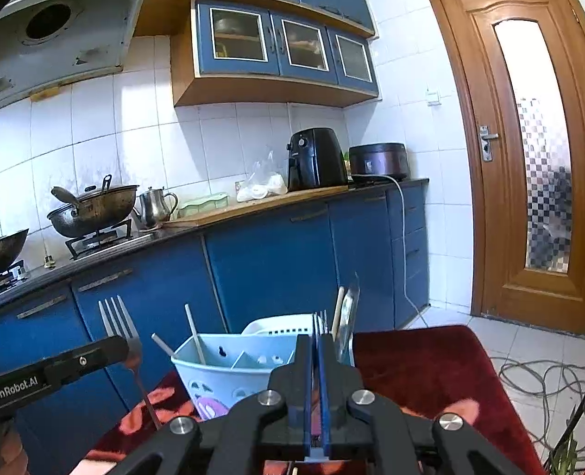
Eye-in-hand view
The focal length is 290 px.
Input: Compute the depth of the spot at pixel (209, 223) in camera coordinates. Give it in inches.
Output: It's roughly 28.6 inches from the lens.
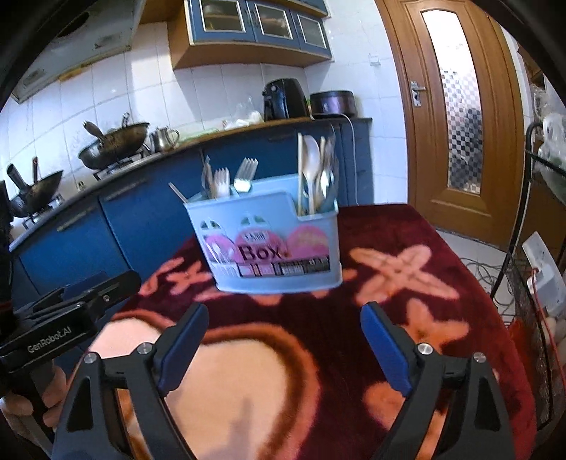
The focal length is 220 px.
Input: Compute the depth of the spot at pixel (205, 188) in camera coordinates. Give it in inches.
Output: It's roughly 12.0 inches from the lens.
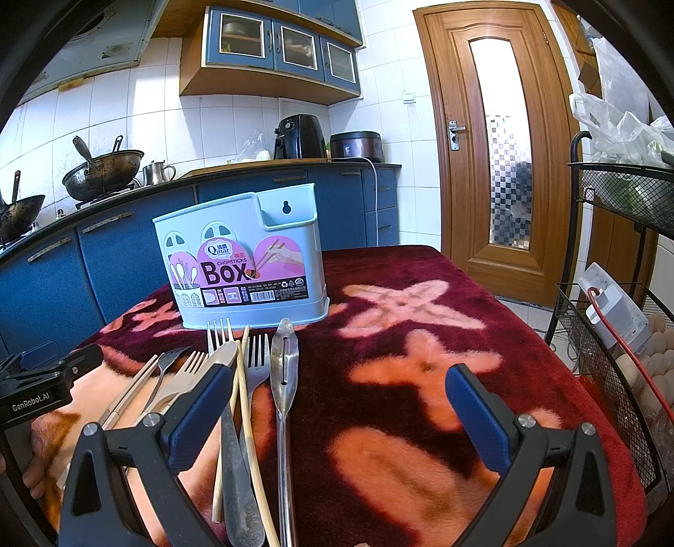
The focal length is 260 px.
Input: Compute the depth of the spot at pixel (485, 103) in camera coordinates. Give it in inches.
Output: It's roughly 38.1 inches from the lens.
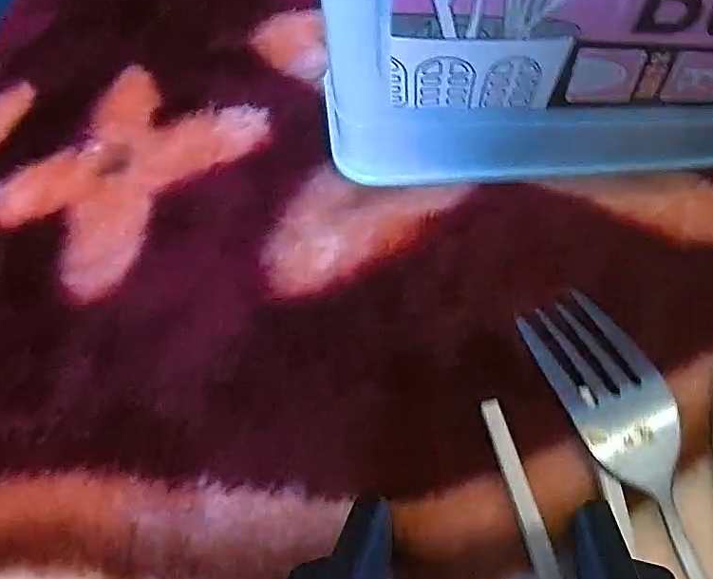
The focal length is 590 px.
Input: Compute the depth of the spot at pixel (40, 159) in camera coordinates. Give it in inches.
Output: It's roughly 7.5 inches from the lens.
